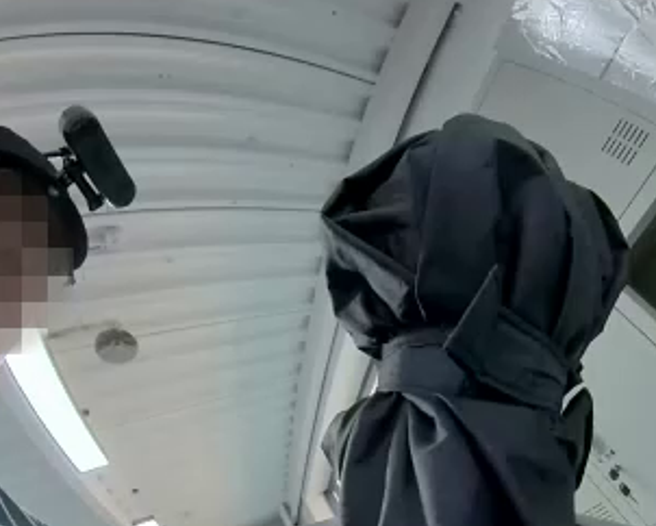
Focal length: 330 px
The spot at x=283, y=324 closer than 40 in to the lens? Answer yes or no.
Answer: No
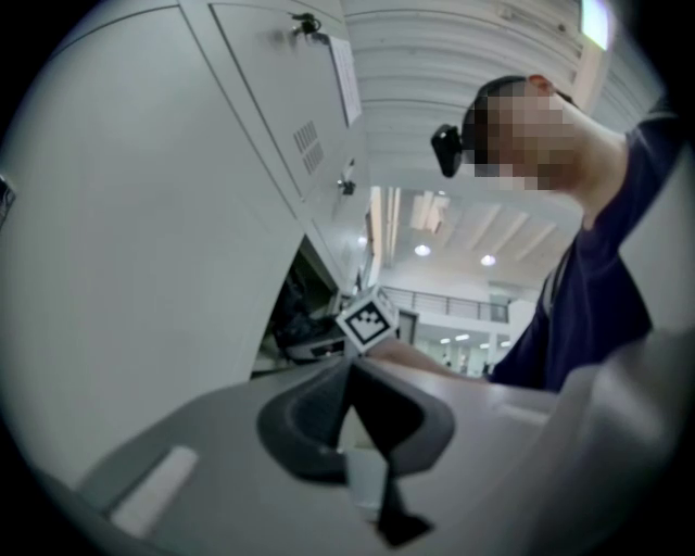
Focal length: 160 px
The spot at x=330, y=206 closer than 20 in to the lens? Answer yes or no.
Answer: Yes
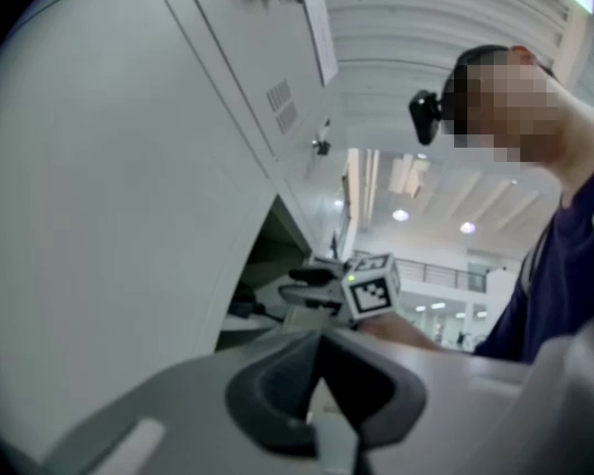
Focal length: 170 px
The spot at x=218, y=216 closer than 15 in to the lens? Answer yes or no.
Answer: Yes
